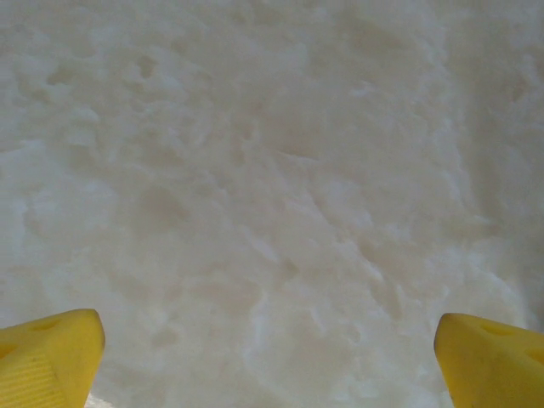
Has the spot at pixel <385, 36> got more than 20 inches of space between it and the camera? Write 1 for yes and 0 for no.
0

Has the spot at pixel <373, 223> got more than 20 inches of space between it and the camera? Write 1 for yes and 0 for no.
0

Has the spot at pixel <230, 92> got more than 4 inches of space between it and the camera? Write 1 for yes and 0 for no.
1

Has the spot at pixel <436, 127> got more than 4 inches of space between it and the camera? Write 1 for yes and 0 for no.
1

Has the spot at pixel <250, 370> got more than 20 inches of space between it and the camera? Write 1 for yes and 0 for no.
0

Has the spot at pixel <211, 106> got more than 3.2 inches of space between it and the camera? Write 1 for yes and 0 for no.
1

